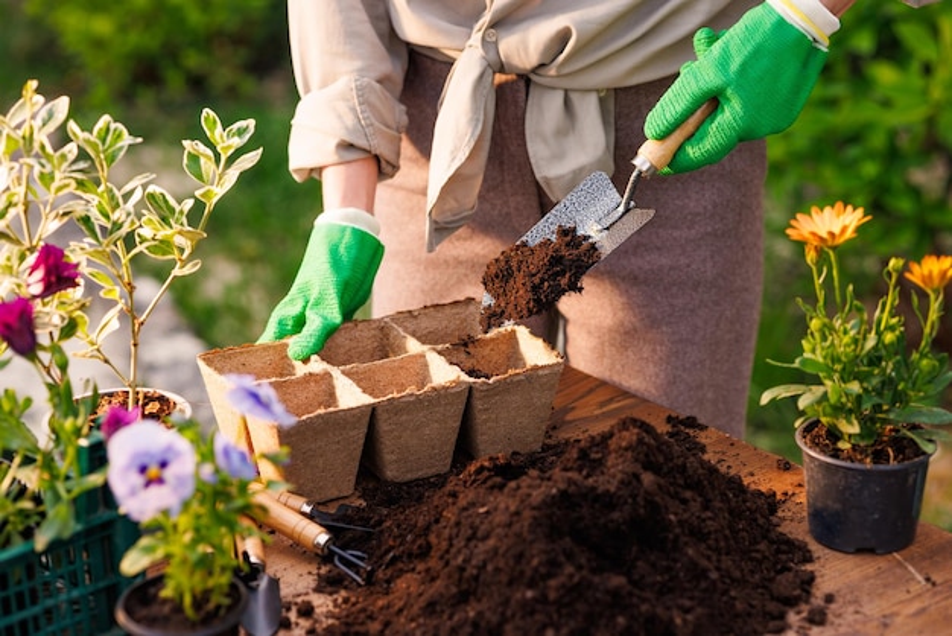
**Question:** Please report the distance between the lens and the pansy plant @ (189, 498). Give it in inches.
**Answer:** 47.1 inches

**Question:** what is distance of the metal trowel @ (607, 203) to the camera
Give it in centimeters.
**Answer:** 163.3 centimeters

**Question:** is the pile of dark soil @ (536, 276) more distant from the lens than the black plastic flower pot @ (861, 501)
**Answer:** yes

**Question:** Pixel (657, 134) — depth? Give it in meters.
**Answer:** 1.619 meters

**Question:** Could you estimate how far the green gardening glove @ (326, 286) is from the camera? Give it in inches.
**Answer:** 65.2 inches

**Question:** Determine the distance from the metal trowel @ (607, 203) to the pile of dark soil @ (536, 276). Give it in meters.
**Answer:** 0.105 meters

